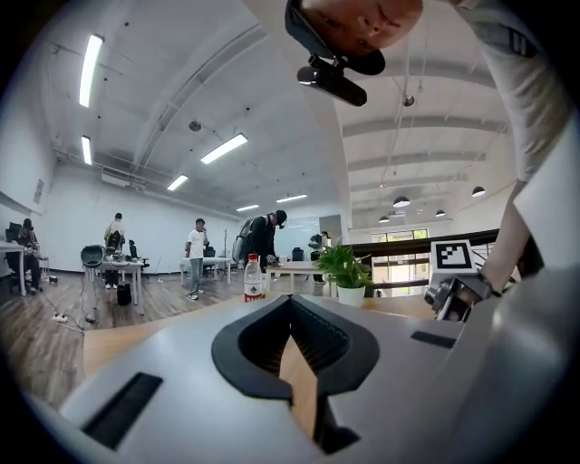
What's the distance to the red-labelled bottle near (255, 280) from the camera position? Use a full sentence. From the lens, the red-labelled bottle near (255, 280) is about 1.5ft away.
What's the length of the vector from the potted plant near (344, 271) to pixel (164, 253)? Use a full sentence. The estimated distance from pixel (164, 253) to the potted plant near (344, 271) is 19.0ft.
Under 4ft from the camera, pixel (362, 116)? Yes or no? No
Please report the distance between the lens and the potted plant near (344, 271). Use a full sentence. The potted plant near (344, 271) is at a depth of 1.5ft.
What depth does the camera see pixel (362, 117) at? Use a full sentence. From the viewpoint of this photo, pixel (362, 117) is 7.3ft away.
Tell me how far into the scene pixel (164, 253) sits, measured from the camera. Use a full sentence. Seen from the camera, pixel (164, 253) lies at a depth of 12.6ft.
Estimate the camera's range to pixel (385, 138). Use a full sentence. The depth of pixel (385, 138) is 8.6ft.
So how far away from us is pixel (222, 200) in this picture? Use a full sentence. The camera sees pixel (222, 200) at a depth of 18.4ft.
